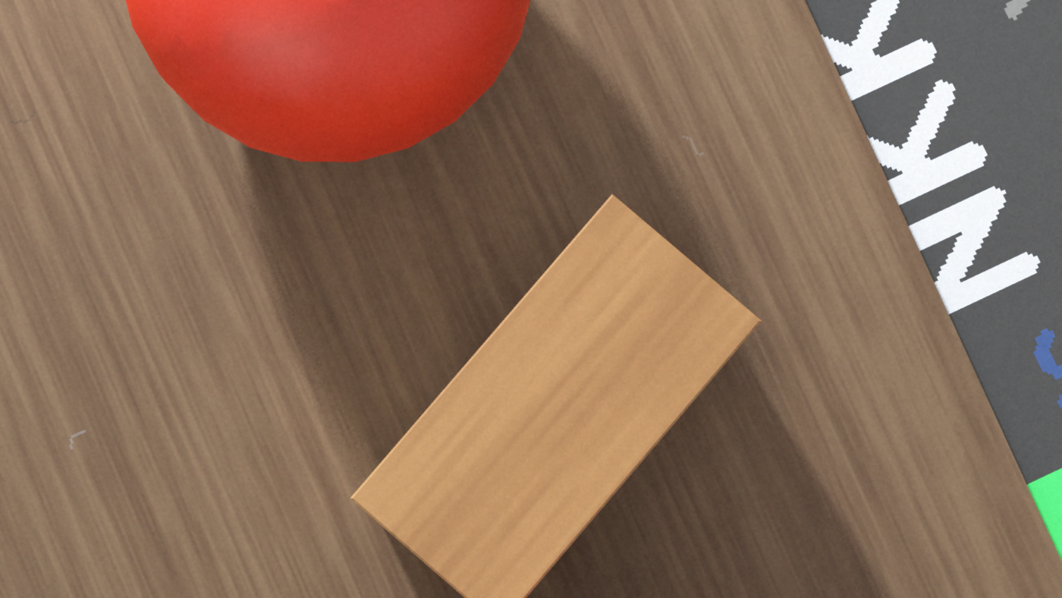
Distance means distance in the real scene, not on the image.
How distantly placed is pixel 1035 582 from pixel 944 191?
0.226 feet

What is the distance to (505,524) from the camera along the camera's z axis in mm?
350

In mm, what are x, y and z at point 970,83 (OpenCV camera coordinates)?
(77, -38, 404)

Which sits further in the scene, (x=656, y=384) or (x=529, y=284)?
(x=529, y=284)

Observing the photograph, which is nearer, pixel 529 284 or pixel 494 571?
pixel 494 571

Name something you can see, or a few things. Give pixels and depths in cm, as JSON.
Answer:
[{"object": "block", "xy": [556, 408], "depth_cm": 35.1}]

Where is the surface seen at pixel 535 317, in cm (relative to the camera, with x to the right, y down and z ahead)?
(0.1, 0.3, 35.3)

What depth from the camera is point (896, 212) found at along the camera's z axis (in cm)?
39.9

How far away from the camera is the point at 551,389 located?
35.2 cm

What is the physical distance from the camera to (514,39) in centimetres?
36.9

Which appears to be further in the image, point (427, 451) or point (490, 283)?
point (490, 283)

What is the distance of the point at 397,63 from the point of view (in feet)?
1.15

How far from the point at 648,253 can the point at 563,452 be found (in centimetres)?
3.3

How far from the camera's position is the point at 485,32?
14.04 inches

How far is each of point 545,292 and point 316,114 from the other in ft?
0.14

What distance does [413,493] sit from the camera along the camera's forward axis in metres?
0.35

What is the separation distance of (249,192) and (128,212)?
0.83 inches

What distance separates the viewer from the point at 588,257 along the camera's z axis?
353mm
